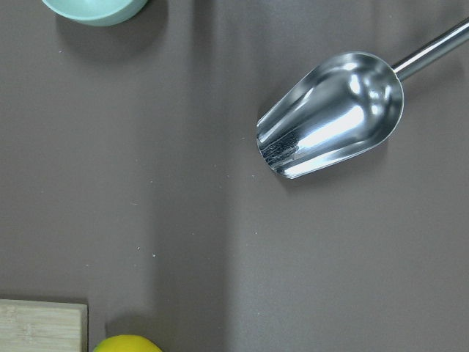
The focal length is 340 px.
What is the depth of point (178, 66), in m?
0.385
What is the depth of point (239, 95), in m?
0.377
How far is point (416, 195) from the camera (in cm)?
35.7
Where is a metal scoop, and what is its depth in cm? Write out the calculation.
Position in the image: (330, 116)
Edges: (348, 53), (389, 135)
Size in pixels = sqrt((389 - 348)^2 + (135 - 53)^2) = 92 px
Real size ≈ 9.1 cm
Distance from the camera = focal length * real size / size in pixels = 340 * 9.1 / 92 = 33.6 cm
